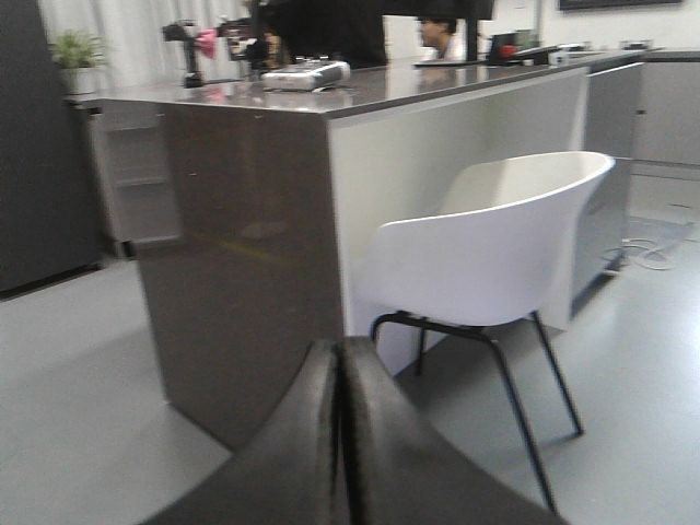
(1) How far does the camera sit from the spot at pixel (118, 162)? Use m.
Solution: 1.36 meters.
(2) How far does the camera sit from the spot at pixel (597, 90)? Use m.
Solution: 1.76 meters.
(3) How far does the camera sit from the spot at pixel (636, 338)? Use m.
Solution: 1.87 meters.
